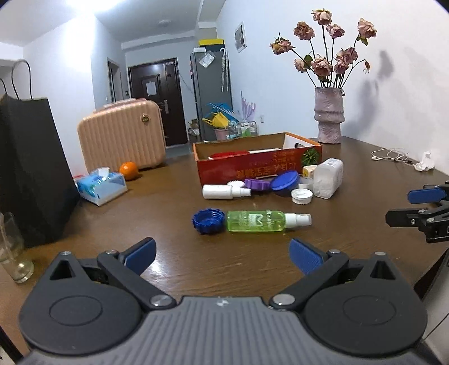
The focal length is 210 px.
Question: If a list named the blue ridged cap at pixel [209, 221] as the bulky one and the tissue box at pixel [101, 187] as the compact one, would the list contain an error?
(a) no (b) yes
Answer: (b)

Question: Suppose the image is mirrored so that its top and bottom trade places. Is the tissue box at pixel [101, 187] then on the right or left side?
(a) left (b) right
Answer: (a)

